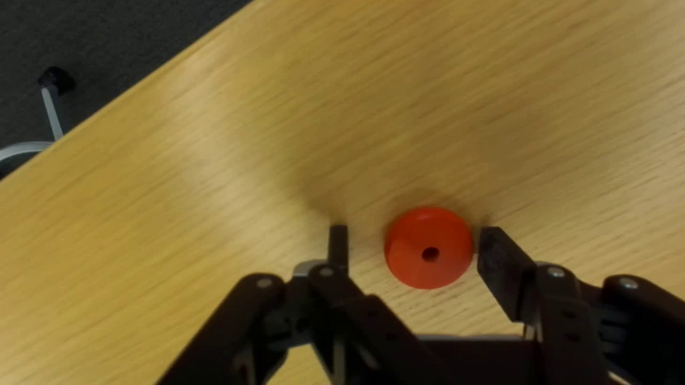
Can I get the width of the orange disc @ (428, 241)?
The orange disc @ (428, 241): about 0.037 metres.
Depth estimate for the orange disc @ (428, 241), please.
Looks like 0.157 metres.
